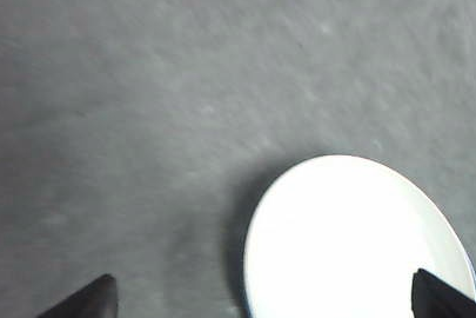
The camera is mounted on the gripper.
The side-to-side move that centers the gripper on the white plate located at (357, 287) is 7 cm to the right.
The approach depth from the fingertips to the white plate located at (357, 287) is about 27 cm.
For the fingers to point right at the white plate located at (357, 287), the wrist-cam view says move down.
